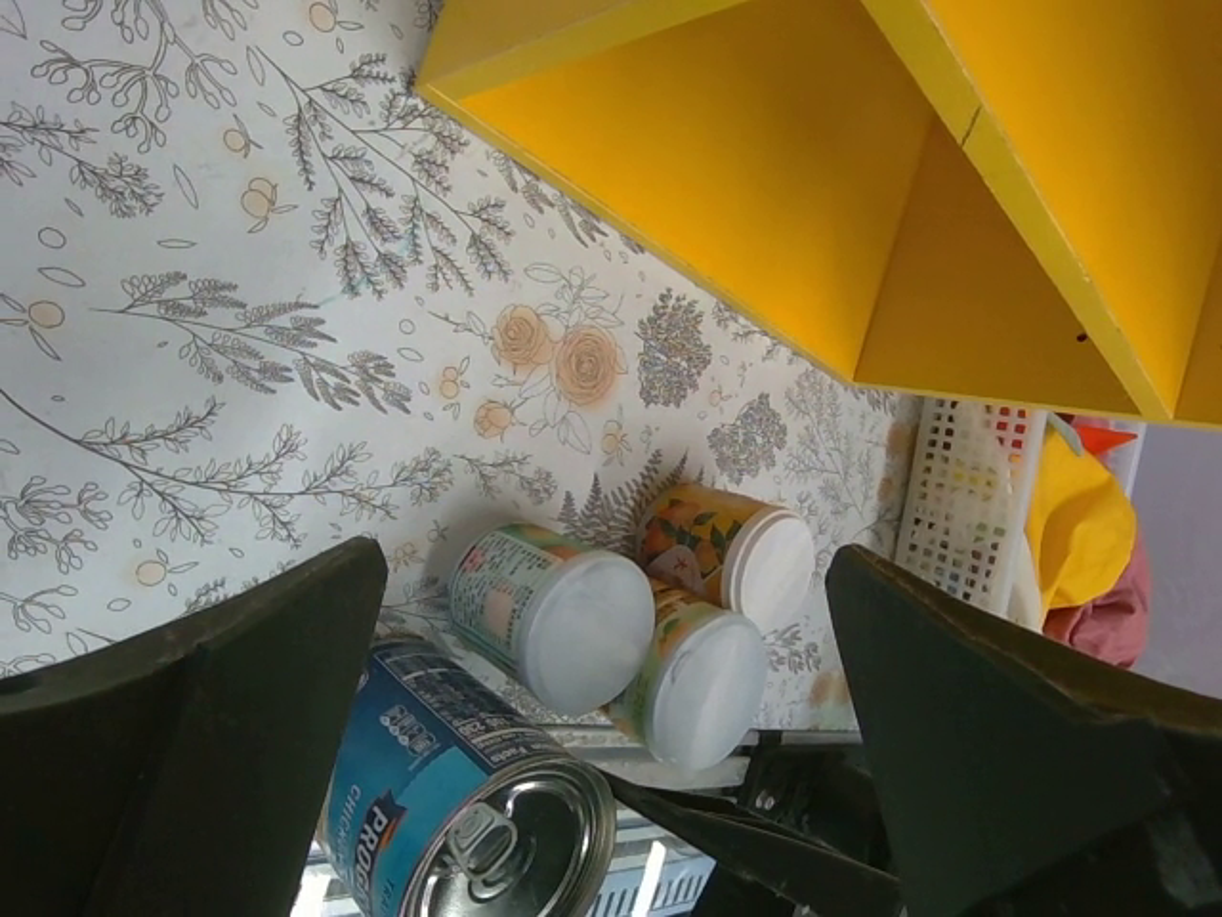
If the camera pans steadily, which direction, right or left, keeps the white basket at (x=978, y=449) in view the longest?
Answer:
right
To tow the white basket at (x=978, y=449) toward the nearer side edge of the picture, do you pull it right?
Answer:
yes
